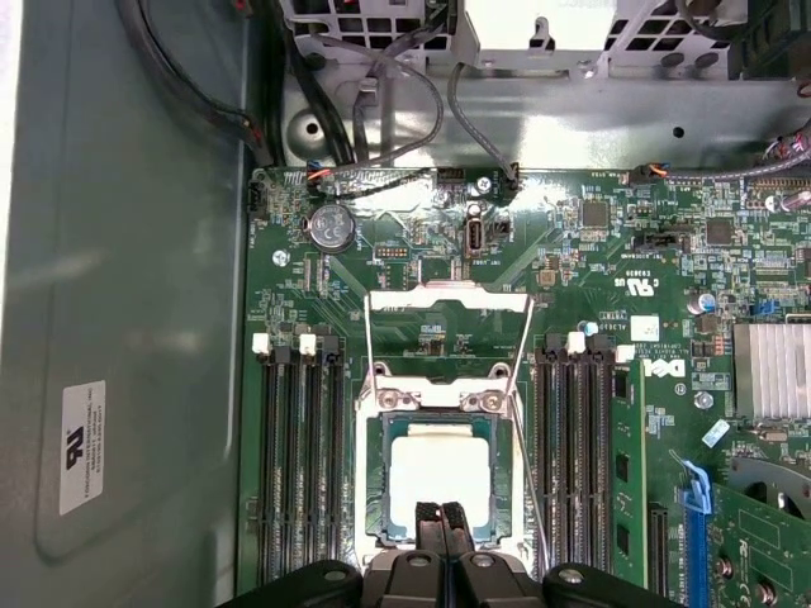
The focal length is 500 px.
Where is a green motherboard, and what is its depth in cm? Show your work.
Location: (643, 278)
Opposite edges: (242, 382), (738, 390)
Size in the image = sqrt((738 - 242)**2 + (390 - 382)**2) = 496 px
Physical size ~ 22.6 cm
Distance from the camera = focal length * physical size / size in the image = 500 * 22.6 / 496 = 22.8 cm
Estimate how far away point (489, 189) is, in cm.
23.5
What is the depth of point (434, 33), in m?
0.221
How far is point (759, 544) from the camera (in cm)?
18.0
